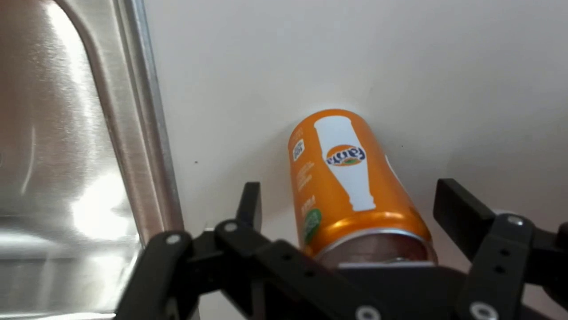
the depth at the spot at column 144, row 199?
[A] 234 mm
[B] 80 mm
[C] 47 mm
[D] 137 mm
A
How far is the spot at column 522, row 180 away from the spot at column 137, row 202?
[A] 151 mm
[B] 289 mm
B
what's the real distance the spot at column 206, row 210 to the spot at column 50, row 279
[A] 230 mm
[B] 366 mm
[C] 145 mm
A
